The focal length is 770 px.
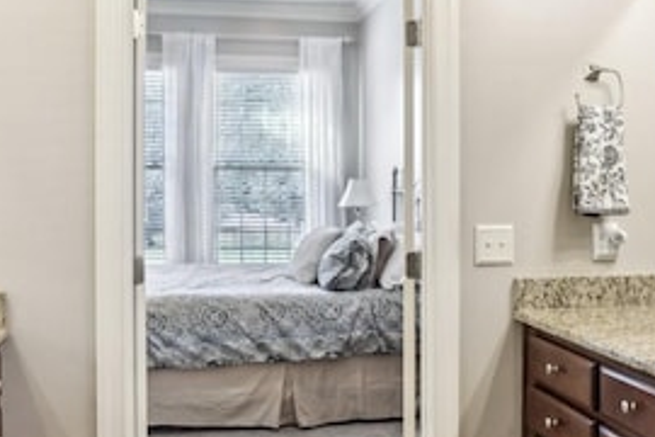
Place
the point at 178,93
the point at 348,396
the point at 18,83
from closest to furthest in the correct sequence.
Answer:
the point at 18,83, the point at 348,396, the point at 178,93

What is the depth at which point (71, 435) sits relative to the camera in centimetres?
230

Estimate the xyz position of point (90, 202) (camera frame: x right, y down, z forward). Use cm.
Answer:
(-68, -5, 226)

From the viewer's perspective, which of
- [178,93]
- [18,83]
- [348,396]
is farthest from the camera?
[178,93]

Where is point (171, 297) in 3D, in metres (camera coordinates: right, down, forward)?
(-0.80, 0.40, 4.05)

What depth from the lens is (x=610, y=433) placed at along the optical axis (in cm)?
192

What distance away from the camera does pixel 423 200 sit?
242cm

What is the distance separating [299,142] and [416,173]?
4.26m

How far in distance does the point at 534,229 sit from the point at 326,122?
171 inches

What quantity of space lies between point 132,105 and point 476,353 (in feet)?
4.29

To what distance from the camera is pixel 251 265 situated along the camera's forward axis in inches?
240

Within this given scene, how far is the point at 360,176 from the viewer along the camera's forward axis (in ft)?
21.9

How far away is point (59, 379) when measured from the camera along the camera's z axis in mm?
2289

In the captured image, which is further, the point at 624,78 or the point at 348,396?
the point at 348,396

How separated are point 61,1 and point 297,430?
8.57ft

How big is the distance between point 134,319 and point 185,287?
212cm

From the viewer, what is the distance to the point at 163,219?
21.3 feet

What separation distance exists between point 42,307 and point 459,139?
1.33 m

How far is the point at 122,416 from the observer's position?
229 centimetres

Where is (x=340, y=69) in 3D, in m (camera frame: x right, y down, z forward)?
(0.13, -1.31, 6.63)

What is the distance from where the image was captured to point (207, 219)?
651 centimetres

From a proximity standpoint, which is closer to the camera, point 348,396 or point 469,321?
point 469,321
